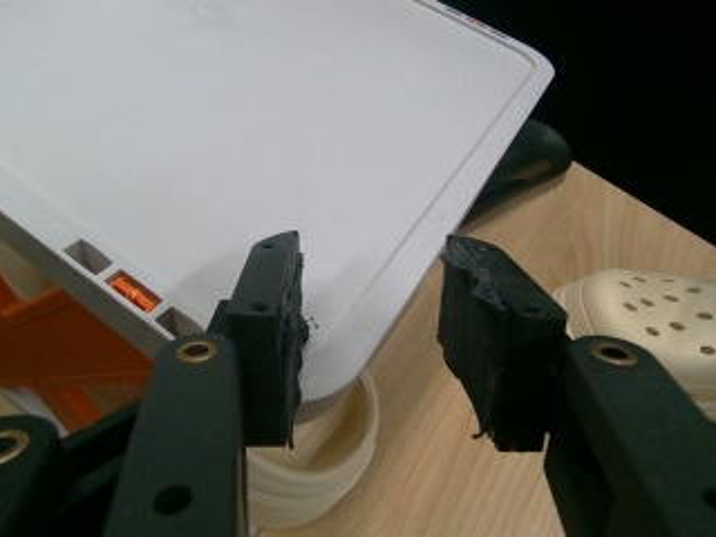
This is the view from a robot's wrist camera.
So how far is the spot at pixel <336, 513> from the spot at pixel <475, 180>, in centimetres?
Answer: 18.2
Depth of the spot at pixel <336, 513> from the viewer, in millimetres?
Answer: 247
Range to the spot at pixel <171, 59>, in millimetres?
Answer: 164
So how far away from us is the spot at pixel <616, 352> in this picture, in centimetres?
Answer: 7.2
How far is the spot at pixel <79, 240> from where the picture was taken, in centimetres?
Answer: 10.3
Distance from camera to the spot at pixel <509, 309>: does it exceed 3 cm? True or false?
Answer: true
